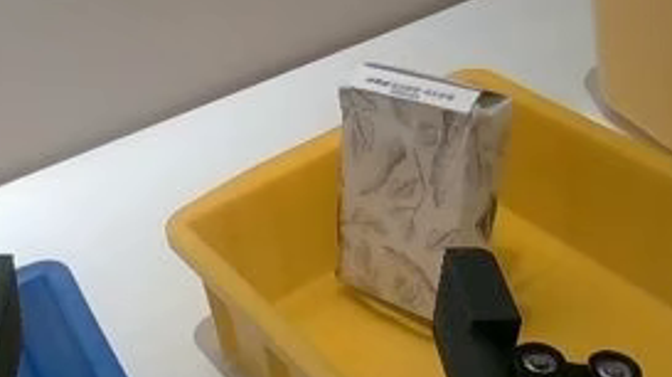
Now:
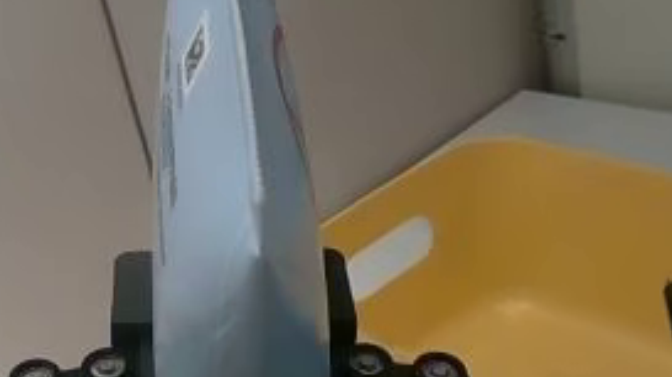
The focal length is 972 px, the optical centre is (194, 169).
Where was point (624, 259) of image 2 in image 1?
out of view
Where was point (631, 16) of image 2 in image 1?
out of view
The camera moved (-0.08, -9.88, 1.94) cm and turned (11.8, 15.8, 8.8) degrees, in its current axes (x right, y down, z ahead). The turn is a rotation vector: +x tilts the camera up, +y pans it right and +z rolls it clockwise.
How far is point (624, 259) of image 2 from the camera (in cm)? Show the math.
In image 1: out of view, so can't triangulate
Estimated depth ≈ 53.3 cm
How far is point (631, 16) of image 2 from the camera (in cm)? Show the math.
In image 1: out of view, so can't triangulate
Estimated depth ≈ 80.7 cm
